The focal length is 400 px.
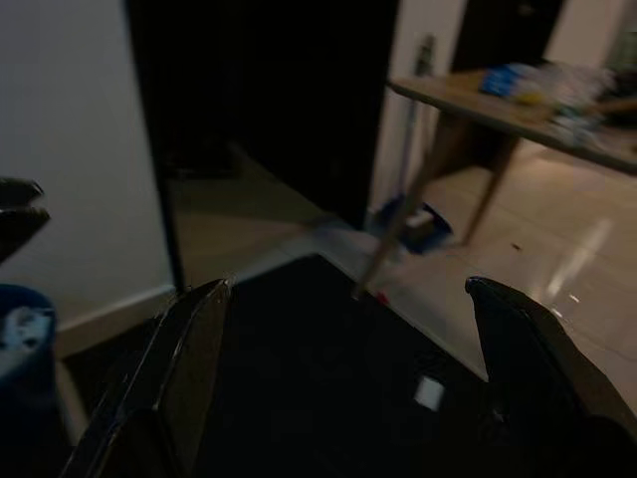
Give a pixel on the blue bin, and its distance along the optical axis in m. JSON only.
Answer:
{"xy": [25, 344], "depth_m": 0.805}

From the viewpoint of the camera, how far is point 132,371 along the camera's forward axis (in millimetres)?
71

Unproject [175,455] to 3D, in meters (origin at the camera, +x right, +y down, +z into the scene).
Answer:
(-0.025, 0.040, 0.071)

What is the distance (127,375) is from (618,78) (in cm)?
104.4

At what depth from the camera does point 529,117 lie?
80.7 centimetres

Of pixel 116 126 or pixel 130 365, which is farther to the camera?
pixel 116 126

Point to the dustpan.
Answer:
(412, 224)

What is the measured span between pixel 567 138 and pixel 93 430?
0.801 m

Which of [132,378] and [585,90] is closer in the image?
[132,378]

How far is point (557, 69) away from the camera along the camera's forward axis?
0.882 m

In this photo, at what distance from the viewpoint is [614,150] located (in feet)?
2.190

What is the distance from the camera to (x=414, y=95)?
92.0cm

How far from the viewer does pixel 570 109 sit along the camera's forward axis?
0.799 m

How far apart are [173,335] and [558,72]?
1.034 metres

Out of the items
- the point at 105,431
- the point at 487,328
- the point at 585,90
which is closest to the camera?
the point at 105,431

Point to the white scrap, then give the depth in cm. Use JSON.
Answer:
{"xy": [429, 391], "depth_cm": 105.1}

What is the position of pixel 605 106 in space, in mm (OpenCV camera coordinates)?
(551, -240, 778)

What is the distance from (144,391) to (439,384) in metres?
1.130

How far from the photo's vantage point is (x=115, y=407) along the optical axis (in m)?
0.065

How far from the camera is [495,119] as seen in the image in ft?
2.610
